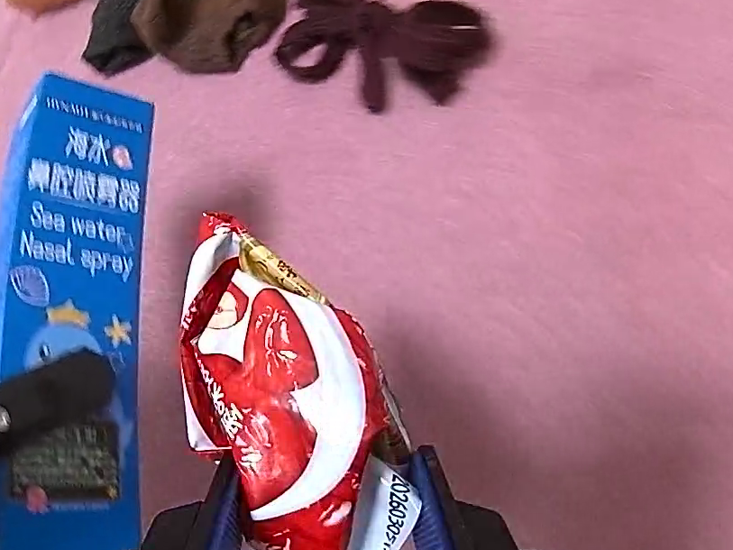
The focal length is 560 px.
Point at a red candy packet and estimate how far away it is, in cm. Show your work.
Pixel: (285, 389)
Opposite edges: (201, 453), (374, 354)
Size in pixels = √((374 - 201)² + (453 - 354)²) = 199 px
Real size ≈ 4.2 cm
Depth = focal length · real size / size in pixels = 560 · 4.2 / 199 = 11.8 cm
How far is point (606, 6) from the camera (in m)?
0.20
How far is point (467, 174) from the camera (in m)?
0.22
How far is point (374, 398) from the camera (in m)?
0.11
